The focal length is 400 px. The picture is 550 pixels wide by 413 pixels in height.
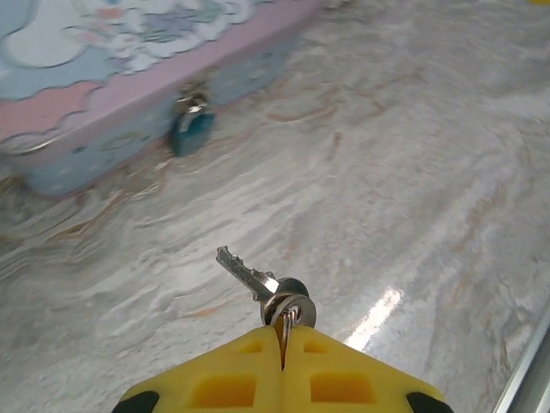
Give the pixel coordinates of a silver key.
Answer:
(246, 275)

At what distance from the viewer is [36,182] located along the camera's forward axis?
17.4 centimetres

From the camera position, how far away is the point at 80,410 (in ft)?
0.611

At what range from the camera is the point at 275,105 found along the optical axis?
0.869 feet

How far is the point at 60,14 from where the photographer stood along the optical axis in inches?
6.17

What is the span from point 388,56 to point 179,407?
307 millimetres

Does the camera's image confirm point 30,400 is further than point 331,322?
No

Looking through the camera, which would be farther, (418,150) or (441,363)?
(418,150)

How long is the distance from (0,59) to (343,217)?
197 mm

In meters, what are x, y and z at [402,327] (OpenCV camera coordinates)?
(0.081, 0.077, 0.252)

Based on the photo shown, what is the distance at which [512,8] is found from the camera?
37.4cm

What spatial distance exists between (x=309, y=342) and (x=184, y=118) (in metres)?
0.149

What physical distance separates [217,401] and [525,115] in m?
0.367

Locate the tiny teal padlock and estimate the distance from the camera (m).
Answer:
(192, 132), 0.214 m

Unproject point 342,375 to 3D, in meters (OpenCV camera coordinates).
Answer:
(0.012, 0.030, 0.071)

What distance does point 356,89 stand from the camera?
290 millimetres

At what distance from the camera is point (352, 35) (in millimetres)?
303

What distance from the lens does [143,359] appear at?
0.201m

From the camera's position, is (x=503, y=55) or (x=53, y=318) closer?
(x=53, y=318)
